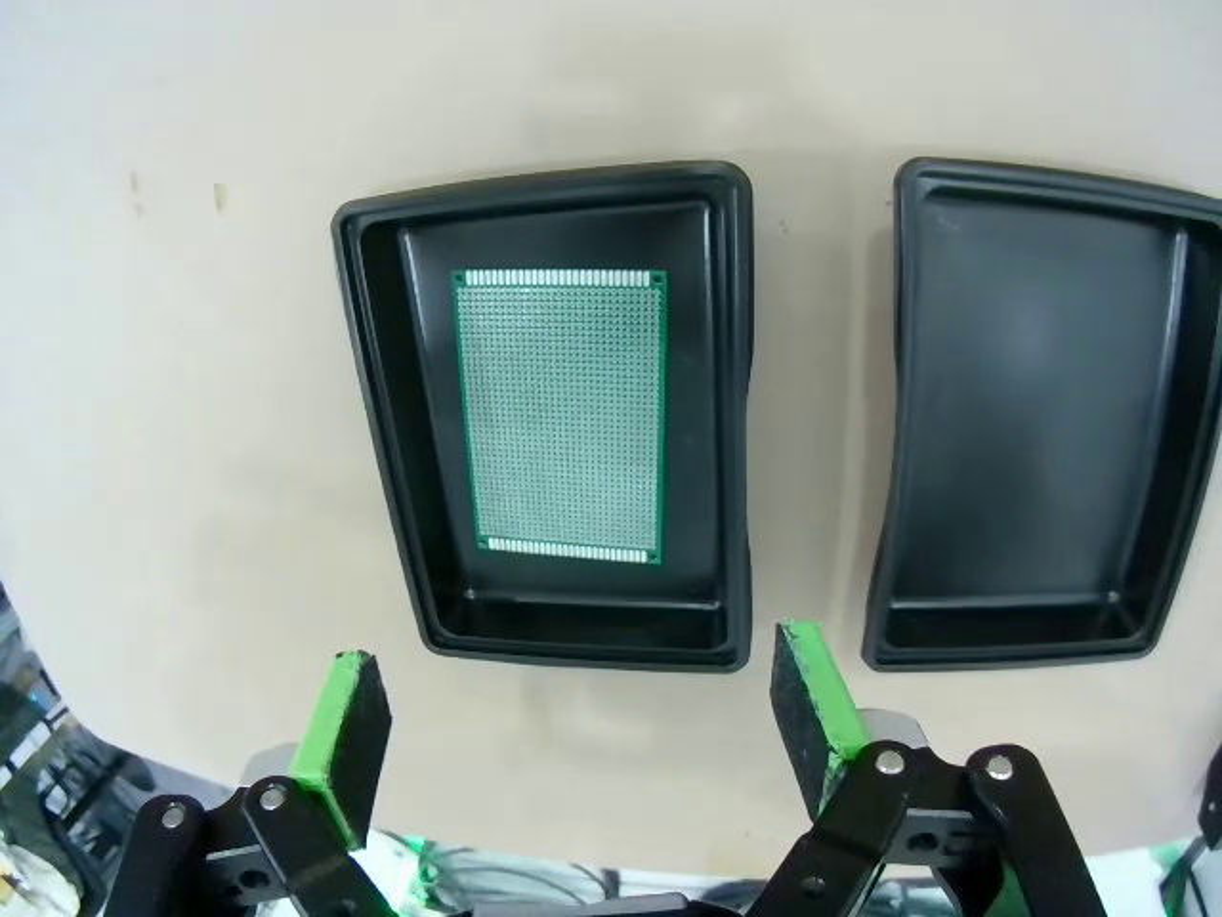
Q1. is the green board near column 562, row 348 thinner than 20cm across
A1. yes

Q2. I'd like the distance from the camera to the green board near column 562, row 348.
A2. 9.9in

